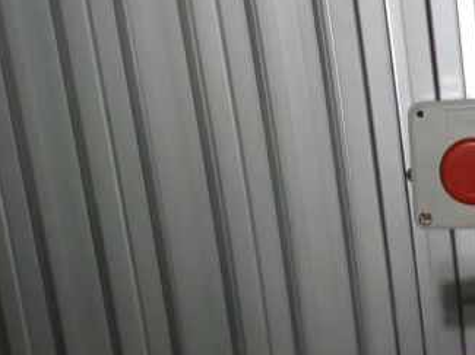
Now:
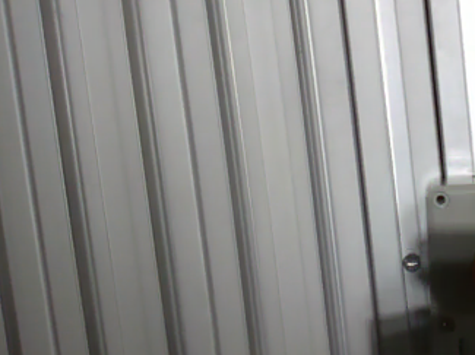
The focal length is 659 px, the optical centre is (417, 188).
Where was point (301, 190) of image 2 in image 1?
[318, 111]
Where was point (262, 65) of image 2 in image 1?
[283, 4]
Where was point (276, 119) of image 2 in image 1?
[296, 50]
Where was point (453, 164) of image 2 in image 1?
[446, 87]
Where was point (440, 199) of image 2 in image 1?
[419, 113]
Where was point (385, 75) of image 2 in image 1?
[386, 9]
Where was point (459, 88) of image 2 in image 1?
[450, 19]
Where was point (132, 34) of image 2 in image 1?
out of view
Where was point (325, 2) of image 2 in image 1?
out of view
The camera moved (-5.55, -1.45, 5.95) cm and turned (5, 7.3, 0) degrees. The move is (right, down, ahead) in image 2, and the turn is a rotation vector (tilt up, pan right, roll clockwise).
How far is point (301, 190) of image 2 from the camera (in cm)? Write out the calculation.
Same point in image 1: (318, 111)
Lens distortion: small
With the camera's turn undone = (318, 111) rotated by (-5, -7.3, 0) degrees = (231, 168)
Parallax in x = 231 − 301 = -70 px
Pixels from centre = 231 − 417 = -186 px
Depth = (focal length × move right − pixels from centre × move ahead) ÷ parallax = (659 × (-5.55) − (-186) × 5.95) ÷ (-70) = (-3657.45 − (-1106.7)) ÷ (-70) = -2550.75 ÷ (-70) = 36.4 cm
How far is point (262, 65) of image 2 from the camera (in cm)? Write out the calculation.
Same point in image 1: (283, 4)
Lens distortion: small
With the camera's turn undone = (283, 4) rotated by (-5, -7.3, 0) degrees = (196, 60)
Parallax in x = 196 − 262 = -66 px
Pixels from centre = 196 − 417 = -221 px
Depth = (focal length × move right − pixels from centre × move ahead) ÷ parallax = (659 × (-5.55) − (-221) × 5.95) ÷ (-66) = (-3657.45 − (-1314.95)) ÷ (-66) = -2342.5 ÷ (-66) = 35.5 cm
